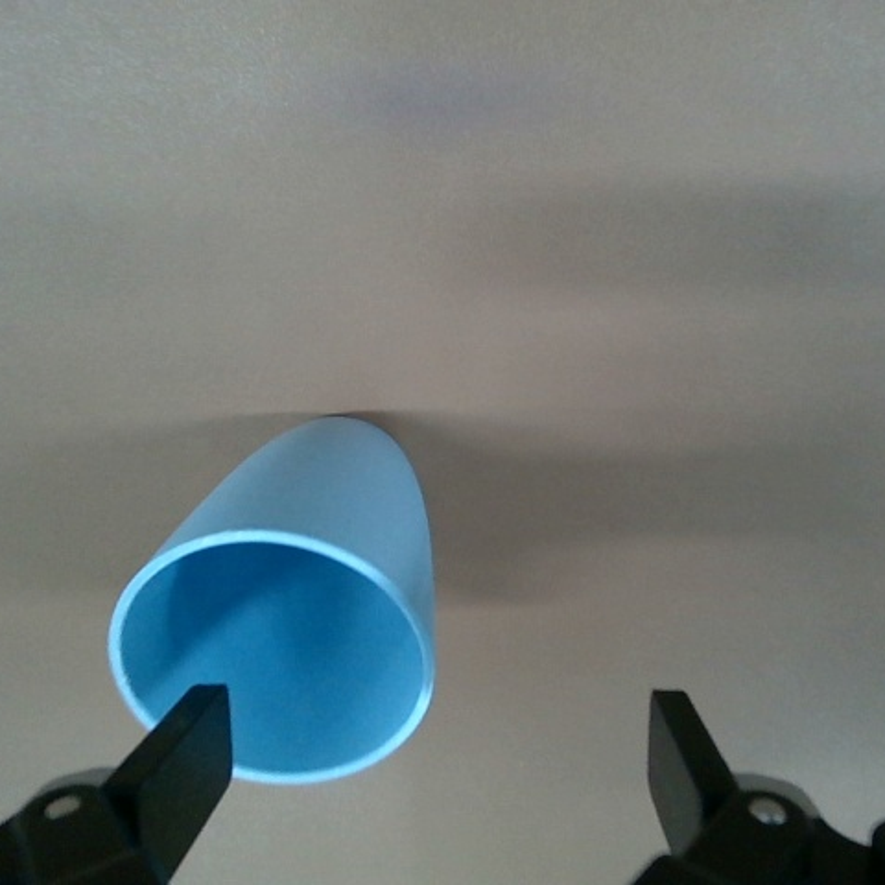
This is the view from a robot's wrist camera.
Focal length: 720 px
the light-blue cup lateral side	Left
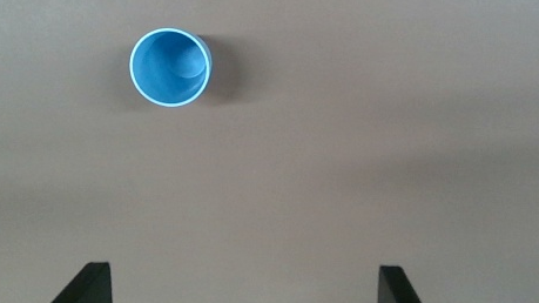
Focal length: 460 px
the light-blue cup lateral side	Left
